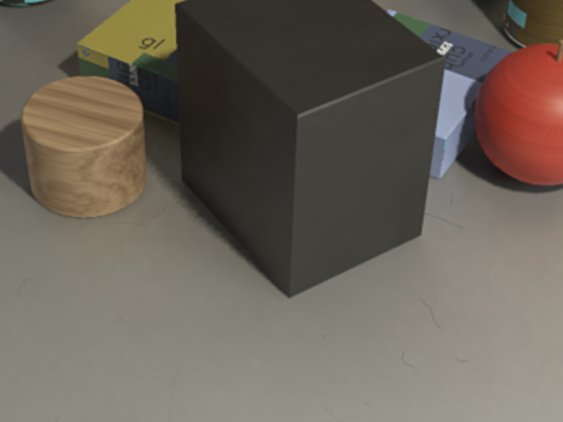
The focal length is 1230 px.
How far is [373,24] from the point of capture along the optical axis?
49.9cm

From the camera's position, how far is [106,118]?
0.54m

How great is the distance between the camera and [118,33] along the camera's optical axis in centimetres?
61.2

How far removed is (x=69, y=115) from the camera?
0.54 metres

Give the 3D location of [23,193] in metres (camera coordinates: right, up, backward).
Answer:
(-0.119, 0.008, -0.566)

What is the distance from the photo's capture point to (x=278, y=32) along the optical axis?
1.619 ft

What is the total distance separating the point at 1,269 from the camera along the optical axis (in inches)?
20.85

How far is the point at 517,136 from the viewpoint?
54.4 cm

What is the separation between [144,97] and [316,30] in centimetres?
13.7

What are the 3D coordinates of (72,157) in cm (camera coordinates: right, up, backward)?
(-9.0, 2.3, -52.9)

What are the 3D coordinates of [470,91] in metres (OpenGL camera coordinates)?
(0.090, 0.057, -0.589)

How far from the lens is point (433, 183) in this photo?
0.58 meters

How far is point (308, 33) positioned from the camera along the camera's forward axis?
0.49 meters
